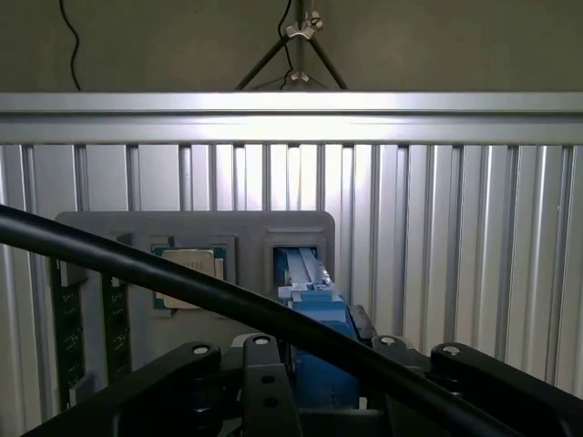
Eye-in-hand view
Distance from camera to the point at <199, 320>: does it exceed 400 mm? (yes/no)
No.
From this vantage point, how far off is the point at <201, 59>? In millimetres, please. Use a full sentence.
The depth of the point at <201, 59> is 1095 mm.
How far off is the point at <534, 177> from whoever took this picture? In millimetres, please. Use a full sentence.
The range from the camera to the point at <534, 177> is 264 mm.
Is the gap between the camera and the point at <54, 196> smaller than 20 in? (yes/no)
Yes.
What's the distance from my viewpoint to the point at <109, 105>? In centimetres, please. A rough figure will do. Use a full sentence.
From the lens, the point at <109, 105> is about 26 cm away.
